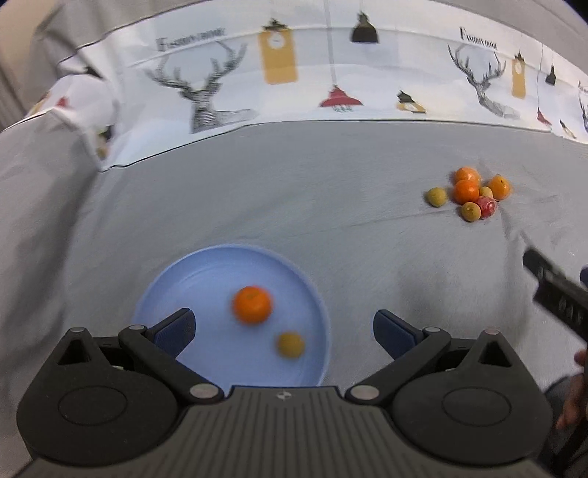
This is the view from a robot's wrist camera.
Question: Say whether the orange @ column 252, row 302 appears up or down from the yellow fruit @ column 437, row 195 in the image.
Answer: Down.

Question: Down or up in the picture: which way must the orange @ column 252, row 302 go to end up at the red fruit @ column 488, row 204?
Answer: Up.

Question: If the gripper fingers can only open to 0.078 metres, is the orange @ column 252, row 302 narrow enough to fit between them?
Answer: Yep.

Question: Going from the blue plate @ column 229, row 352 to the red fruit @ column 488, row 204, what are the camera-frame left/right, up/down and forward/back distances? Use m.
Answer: 0.335 metres right, 0.162 metres up and 0.048 metres forward.

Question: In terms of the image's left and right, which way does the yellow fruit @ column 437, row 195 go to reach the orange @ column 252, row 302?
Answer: Left.

